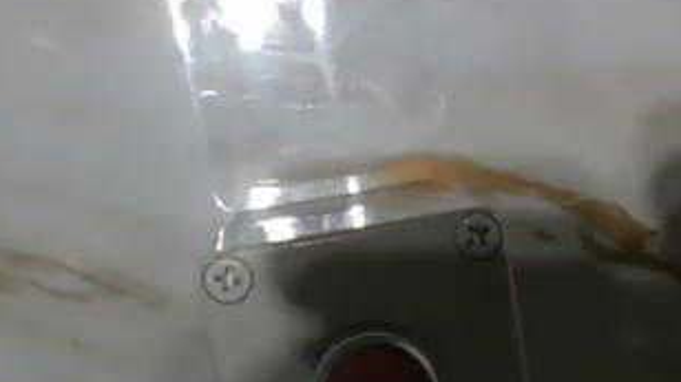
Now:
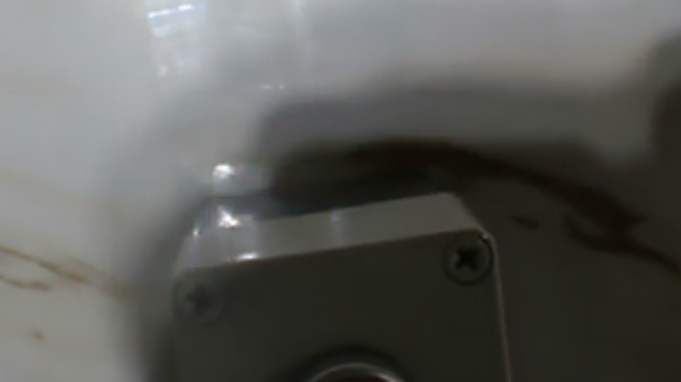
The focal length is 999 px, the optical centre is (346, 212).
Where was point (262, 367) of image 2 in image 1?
[288, 340]
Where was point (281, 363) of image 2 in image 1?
[307, 336]
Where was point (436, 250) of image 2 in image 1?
[451, 229]
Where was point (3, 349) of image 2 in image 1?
[43, 358]
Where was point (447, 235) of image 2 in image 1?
[459, 213]
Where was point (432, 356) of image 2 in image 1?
[449, 331]
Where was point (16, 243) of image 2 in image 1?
[58, 255]
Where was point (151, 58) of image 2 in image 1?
[187, 80]
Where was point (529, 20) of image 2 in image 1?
[539, 44]
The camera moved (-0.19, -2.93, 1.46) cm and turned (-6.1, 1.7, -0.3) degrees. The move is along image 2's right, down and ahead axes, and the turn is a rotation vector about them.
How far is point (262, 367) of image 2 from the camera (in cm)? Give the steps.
In image 1: (288, 340)
Lens distortion: small
Without the rotation = (288, 340) rotated by (6.1, -1.7, 0.3) degrees = (258, 233)
Parallax in y = 233 − 367 = -134 px
Pixels from centre = 233 − 212 = 21 px
Depth = (focal length × move down − pixels from centre × move ahead) ÷ parallax = (999 × (-2.93) − 21 × 1.46) ÷ (-134) = (-2927.07 − 30.66) ÷ (-134) = -2957.73 ÷ (-134) = 22.1 cm
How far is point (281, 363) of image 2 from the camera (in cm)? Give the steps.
In image 1: (307, 336)
Lens distortion: small
Without the rotation = (307, 336) rotated by (6.1, -1.7, 0.3) degrees = (277, 229)
Parallax in y = 229 − 363 = -134 px
Pixels from centre = 229 − 212 = 17 px
Depth = (focal length × move down − pixels from centre × move ahead) ÷ parallax = (999 × (-2.93) − 17 × 1.46) ÷ (-134) = (-2927.07 − 24.82) ÷ (-134) = -2951.89 ÷ (-134) = 22.0 cm
